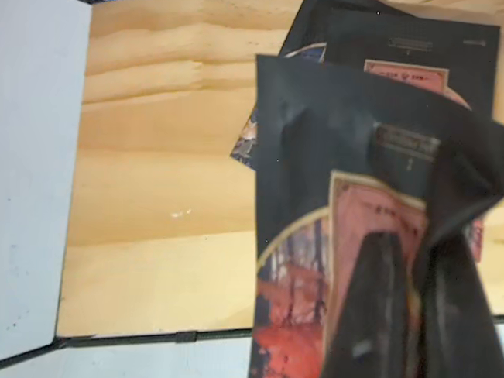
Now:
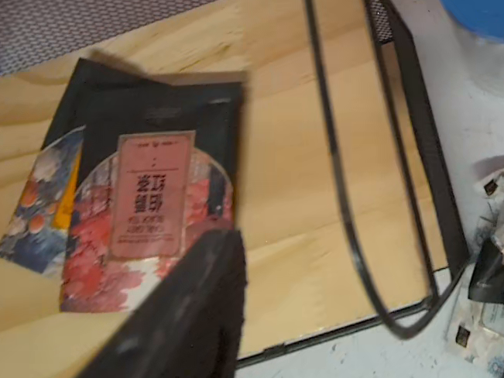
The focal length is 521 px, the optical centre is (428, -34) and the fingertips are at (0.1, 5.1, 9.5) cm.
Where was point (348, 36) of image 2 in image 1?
out of view
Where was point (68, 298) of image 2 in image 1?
[310, 214]
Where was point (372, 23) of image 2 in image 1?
out of view
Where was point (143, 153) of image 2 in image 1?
[391, 83]
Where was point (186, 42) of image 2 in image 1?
out of view
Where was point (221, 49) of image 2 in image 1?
out of view
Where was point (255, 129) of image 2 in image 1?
out of view
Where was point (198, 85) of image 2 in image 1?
[447, 22]
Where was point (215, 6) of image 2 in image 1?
out of view
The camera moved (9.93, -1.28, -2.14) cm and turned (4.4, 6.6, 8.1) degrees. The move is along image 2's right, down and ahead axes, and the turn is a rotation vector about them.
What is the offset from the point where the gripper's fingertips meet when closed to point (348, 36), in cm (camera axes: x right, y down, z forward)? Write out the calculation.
Same point in image 1: out of view, so can't triangulate
Depth by eye ≈ 25.5 cm
Right of the camera ≈ -3.9 cm
Down from the camera ≈ 3.2 cm
Offset = (right, down, depth) - fingertips = (-3.9, 3.2, 25.5) - (0.1, 5.1, 9.5) = (-4.0, -1.9, 16.0) cm
Between the fingers? no
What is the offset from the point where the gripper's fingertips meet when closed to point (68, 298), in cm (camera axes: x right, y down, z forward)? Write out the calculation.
Same point in image 1: (310, 214)
Lens distortion: small
With the camera's turn undone = (310, 214) rotated by (-4.4, -6.6, -8.1) degrees = (281, 293)
Disparity in x = 281 - 68 = 213 px
Pixels from centre = 281 - 428 = -147 px
Depth = (focal length · move right - pixels from centre · move ahead) / disparity = (521 · 9.93 - (-147) · (-2.14)) / 213 = (5173.53 - 314.58) / 213 = 4858.95 / 213 = 22.8 cm
Right of the camera ≈ -15.7 cm
Down from the camera ≈ 13.6 cm
Offset = (right, down, depth) - fingertips = (-15.7, 13.6, 22.8) - (0.1, 5.1, 9.5) = (-15.8, 8.5, 13.3) cm
Between the fingers? no
